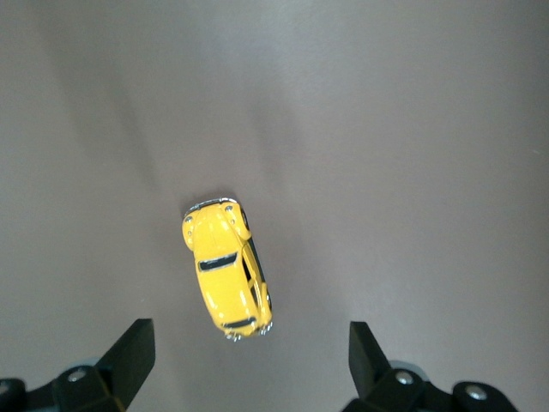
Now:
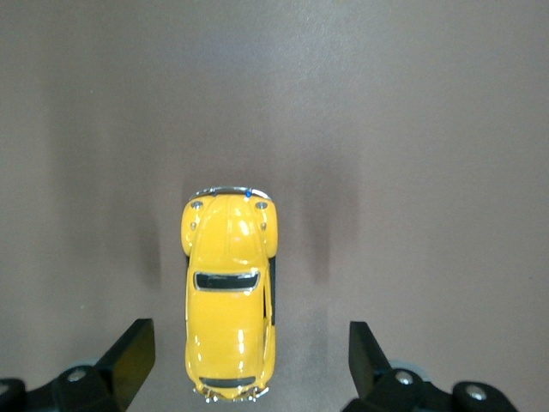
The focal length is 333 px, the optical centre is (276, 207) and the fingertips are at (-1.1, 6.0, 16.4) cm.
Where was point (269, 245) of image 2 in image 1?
[241, 232]
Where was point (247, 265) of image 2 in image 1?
[228, 249]
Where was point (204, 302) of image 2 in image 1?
[208, 278]
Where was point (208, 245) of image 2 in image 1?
[202, 243]
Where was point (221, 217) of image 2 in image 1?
[205, 223]
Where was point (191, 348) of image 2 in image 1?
[211, 308]
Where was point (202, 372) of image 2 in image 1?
[224, 320]
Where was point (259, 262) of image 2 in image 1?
[235, 245]
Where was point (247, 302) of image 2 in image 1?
[234, 272]
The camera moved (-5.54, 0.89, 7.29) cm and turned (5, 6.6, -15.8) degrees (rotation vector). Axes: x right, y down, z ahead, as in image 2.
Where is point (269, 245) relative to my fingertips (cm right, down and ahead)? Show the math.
In image 1: (241, 232)
Lens distortion: small
Without the rotation = (241, 232) rotated by (-5, -6.6, 15.8) degrees = (192, 246)
Disparity in x = 192 - 269 = -77 px
Pixels from centre = 192 - 276 = -84 px
Depth = (focal length · move right - pixels from centre · move ahead) / disparity = (333 · (-5.54) - (-84) · 7.29) / (-77) = (-1844.82 - (-612.36)) / (-77) = -1232.46 / (-77) = 16.0 cm
Right of the camera = (x - centre x) · depth / focal length = (269 - 276) · 16.0 / 333 = -0.3 cm
Down from the camera = (y - centre y) · depth / focal length = (245 - 207) · 16.0 / 333 = 1.8 cm
From the fingertips = (right, down, depth) - fingertips = (-0.3, 1.8, 16.0) - (-1.1, 6.0, 16.4) = (0.8, -4.2, -0.4) cm
Between the fingers? no
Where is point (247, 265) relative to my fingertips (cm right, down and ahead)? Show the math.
In image 1: (228, 249)
Lens distortion: small
Without the rotation = (228, 249) rotated by (-5, -6.6, 15.8) degrees = (173, 259)
Disparity in x = 173 - 247 = -74 px
Pixels from centre = 173 - 276 = -103 px
Depth = (focal length · move right - pixels from centre · move ahead) / disparity = (333 · (-5.54) - (-103) · 7.29) / (-74) = (-1844.82 - (-750.87)) / (-74) = -1093.95 / (-74) = 14.8 cm
Right of the camera = (x - centre x) · depth / focal length = (247 - 276) · 14.8 / 333 = -1.3 cm
Down from the camera = (y - centre y) · depth / focal length = (265 - 207) · 14.8 / 333 = 2.6 cm
From the fingertips = (right, down, depth) - fingertips = (-1.3, 2.6, 14.8) - (-1.1, 6.0, 16.4) = (-0.2, -3.4, -1.6) cm
Between the fingers? no
